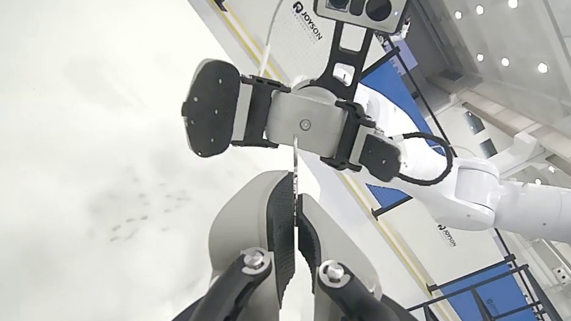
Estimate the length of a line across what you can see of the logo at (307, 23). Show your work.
Real size ≈ 39.6 cm
Edges: (294, 3), (319, 40)
Size in the image = √((319 - 294)² + (40 - 3)²) = 45 px
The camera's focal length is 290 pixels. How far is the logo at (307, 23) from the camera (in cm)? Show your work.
Distance = focal length × real size / size in the image = 290 × 39.6 / 45 = 255.2 cm
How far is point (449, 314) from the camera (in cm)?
465.0
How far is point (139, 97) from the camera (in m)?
0.343
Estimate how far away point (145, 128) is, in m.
0.329
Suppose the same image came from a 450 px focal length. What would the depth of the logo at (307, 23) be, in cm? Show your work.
Distance = focal length × real size / size in the image = 450 × 39.6 / 45 = 396.0 cm
